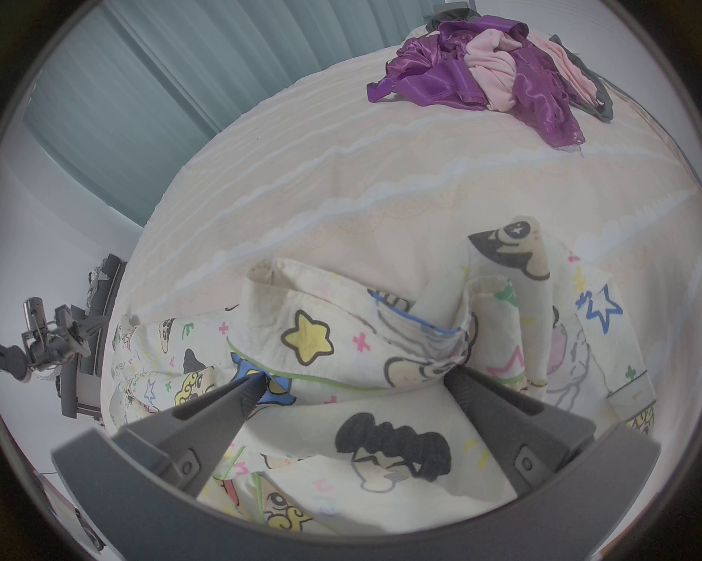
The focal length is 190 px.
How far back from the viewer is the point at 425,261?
0.088 meters

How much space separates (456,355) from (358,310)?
4.0 cm

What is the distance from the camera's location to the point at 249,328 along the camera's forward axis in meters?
0.076

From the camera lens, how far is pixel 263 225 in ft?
0.483

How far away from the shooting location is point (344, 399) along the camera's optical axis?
0.251 ft

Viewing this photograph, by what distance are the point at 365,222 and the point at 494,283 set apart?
0.246 feet

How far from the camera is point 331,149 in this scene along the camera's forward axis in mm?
162

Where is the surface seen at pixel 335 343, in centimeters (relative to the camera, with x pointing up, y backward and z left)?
(-2.5, -7.2, 0.6)

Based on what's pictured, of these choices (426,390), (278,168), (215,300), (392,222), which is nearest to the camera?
(426,390)

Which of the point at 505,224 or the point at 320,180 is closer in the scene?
the point at 505,224

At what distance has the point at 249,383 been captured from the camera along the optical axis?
0.236ft

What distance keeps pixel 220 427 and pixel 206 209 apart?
0.963 ft

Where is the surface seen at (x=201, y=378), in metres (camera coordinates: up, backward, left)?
(-0.061, -0.092, 0.093)

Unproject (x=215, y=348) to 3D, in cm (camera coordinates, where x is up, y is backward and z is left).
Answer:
(-4.5, -10.8, 9.1)

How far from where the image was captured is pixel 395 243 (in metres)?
0.098

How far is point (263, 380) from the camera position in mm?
81

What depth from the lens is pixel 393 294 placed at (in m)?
0.088

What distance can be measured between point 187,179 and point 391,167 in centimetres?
72.6

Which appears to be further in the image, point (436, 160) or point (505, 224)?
point (436, 160)

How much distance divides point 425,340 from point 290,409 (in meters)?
0.072

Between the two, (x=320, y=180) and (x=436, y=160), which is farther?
(x=320, y=180)

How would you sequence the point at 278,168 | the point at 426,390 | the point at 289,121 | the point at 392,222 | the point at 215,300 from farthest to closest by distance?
1. the point at 289,121
2. the point at 278,168
3. the point at 215,300
4. the point at 392,222
5. the point at 426,390

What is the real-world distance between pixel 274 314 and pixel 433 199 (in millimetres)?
103
